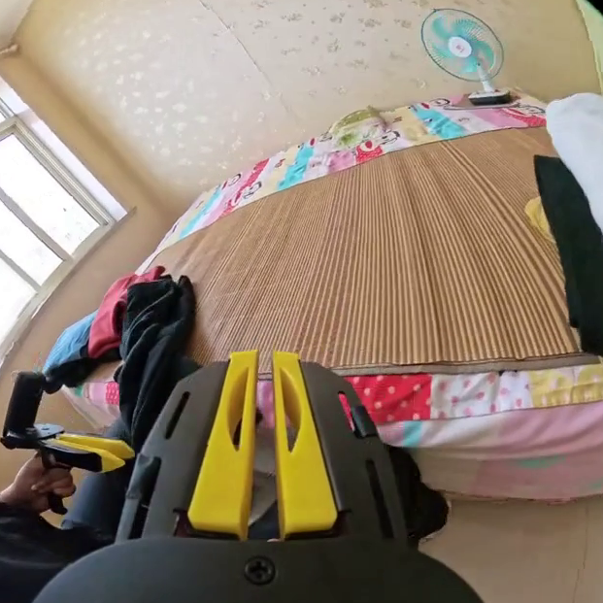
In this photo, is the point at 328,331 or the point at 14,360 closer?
the point at 328,331

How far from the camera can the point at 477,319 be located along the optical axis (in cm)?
29.4

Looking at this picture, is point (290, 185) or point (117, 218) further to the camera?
point (117, 218)

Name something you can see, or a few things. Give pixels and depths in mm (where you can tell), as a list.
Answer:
- pants (154, 342)
- mat (395, 254): 445 mm

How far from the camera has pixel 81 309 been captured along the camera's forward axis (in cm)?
137.2

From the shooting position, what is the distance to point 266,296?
20.78 inches

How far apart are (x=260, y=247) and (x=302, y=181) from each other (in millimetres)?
427

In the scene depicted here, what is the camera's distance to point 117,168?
1701 mm

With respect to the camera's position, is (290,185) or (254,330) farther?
(290,185)

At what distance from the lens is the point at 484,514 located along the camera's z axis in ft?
1.81

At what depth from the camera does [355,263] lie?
0.47 meters

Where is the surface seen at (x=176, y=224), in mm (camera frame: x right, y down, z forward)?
(-788, -529, 1639)

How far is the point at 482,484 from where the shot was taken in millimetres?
304

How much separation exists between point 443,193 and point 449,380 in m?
0.42

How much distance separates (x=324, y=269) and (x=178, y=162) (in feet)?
5.88

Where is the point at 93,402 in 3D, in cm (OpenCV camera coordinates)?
(-62.6, 27.9, 62.1)

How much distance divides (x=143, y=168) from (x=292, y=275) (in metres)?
1.97

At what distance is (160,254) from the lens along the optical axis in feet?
4.28
